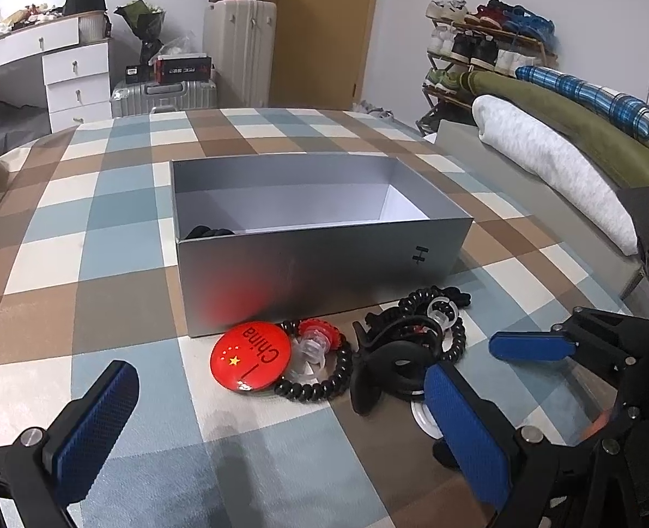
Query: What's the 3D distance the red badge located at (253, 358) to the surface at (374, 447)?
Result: 74mm
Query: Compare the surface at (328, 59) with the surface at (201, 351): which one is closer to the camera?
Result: the surface at (201, 351)
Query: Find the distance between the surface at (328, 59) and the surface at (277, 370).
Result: 2420mm
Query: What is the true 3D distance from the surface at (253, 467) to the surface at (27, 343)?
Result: 147mm
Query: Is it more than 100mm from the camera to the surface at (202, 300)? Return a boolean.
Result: true
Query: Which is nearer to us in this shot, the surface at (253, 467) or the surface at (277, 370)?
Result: the surface at (253, 467)
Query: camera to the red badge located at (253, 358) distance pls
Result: 156mm
